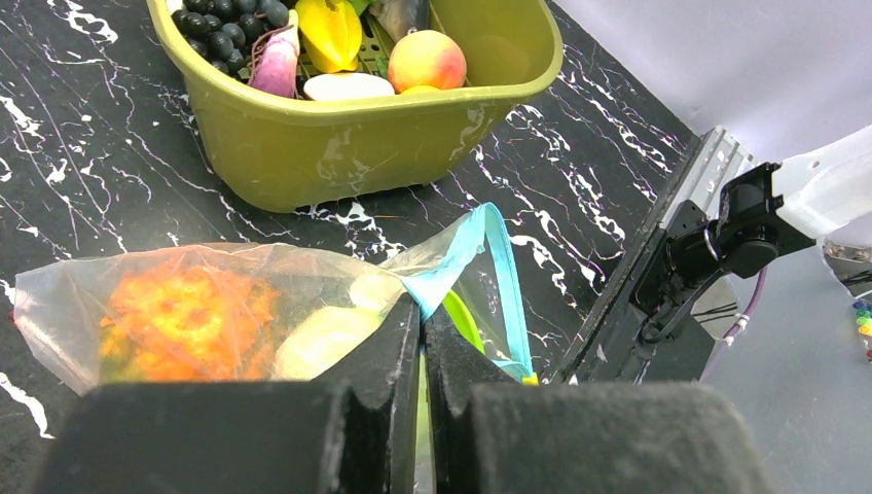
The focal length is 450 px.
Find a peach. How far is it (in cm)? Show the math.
Position in the image: (428, 61)
Opposite edges: (389, 62), (464, 57)
Size in the image = √((464 − 389)² + (62 − 57)²) = 75 px
True size ≈ 6.8 cm
Depth = focal length × true size / size in the image = 450 × 6.8 / 75 = 40.8 cm
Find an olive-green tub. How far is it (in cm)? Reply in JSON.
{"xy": [298, 153], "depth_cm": 28.7}
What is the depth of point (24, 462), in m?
0.27
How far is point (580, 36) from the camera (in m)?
0.65
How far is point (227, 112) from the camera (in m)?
0.25
